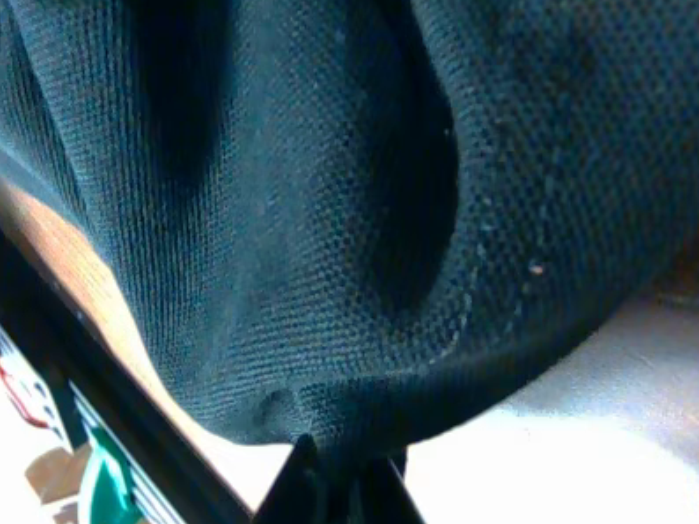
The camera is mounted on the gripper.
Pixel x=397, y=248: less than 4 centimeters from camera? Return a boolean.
False
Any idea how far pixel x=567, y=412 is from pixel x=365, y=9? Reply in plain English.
The real-world distance between pixel x=567, y=412 and pixel x=365, y=9 is approximately 62 millimeters.
